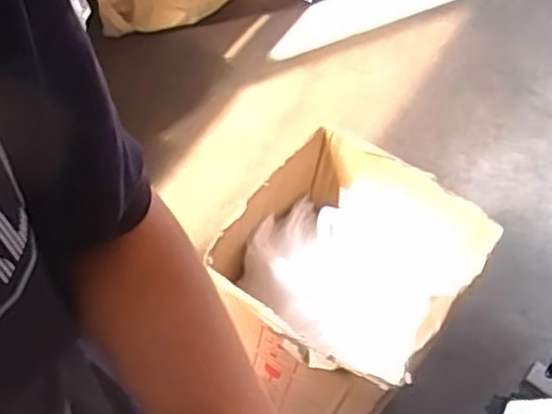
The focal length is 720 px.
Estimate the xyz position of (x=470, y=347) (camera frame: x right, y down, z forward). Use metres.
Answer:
(0.406, 0.297, 1.548)

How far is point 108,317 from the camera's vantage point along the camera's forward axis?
0.34 m

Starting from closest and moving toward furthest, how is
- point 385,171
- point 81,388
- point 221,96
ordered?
point 81,388
point 385,171
point 221,96

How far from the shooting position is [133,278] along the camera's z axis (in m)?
0.34

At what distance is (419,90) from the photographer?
183.6cm

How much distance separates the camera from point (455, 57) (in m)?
1.90

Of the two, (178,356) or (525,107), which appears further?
(525,107)

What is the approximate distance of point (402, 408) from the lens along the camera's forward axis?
1510 millimetres

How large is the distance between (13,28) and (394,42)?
5.604 feet

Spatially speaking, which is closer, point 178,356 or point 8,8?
point 8,8

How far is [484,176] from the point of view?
66.64 inches

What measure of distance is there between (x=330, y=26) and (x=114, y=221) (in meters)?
1.66

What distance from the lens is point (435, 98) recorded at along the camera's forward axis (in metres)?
1.84

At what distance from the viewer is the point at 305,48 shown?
185.0 centimetres

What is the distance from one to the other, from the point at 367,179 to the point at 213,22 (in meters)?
0.84

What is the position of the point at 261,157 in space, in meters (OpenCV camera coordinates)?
(-0.038, -0.122, 1.809)

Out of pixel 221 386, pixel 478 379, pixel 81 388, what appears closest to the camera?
pixel 221 386

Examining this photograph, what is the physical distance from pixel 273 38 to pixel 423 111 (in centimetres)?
40.8

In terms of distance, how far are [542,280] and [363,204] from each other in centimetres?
66.9

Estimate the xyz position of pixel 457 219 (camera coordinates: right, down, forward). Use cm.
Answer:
(24.5, 1.9, 101.7)

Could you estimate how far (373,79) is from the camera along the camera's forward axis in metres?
1.83

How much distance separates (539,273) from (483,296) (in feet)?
0.40

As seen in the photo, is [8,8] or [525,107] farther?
[525,107]
